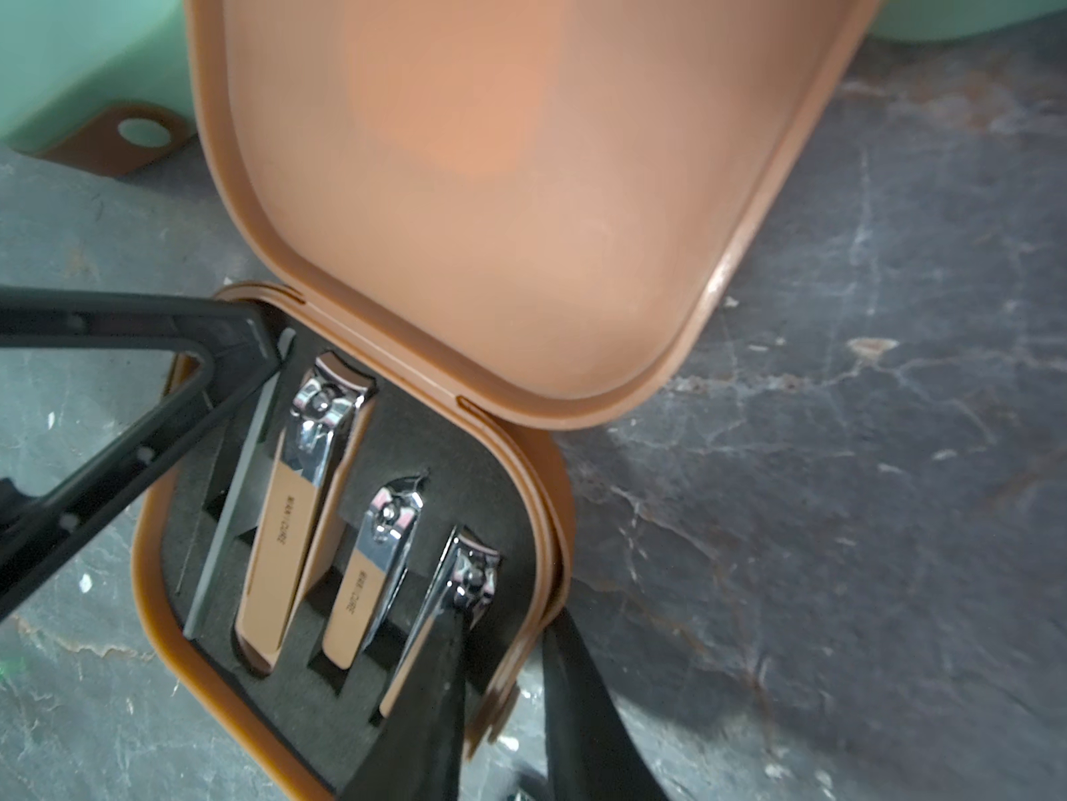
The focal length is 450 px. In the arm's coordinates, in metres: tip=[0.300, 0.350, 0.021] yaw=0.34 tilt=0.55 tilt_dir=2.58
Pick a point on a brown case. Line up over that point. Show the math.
Brown case: pixel (500, 198)
Where the gripper would land: (508, 645)
Error right in the image ≈ 0.001 m
Error up in the image ≈ 0.083 m
Image right, in the arm's axes = (cos(yaw), sin(yaw)) = (cos(0.34), sin(0.34)) = (0.943, 0.333)
Image up, in the arm's axes = (-sin(yaw), cos(yaw)) = (-0.333, 0.943)
Move = error right · image right + error up · image up = 0.001 · (0.943, 0.333) + 0.083 · (-0.333, 0.943) = (-0.027, 0.079) m
Target = tip + move = (0.300, 0.350) + (-0.027, 0.079) = (0.273, 0.429) m
Length of the move = √((-0.027)² + 0.079²) = 0.083 m
Already lined up (within 0.02 m)? 0.083 ≥ 0.02, so no
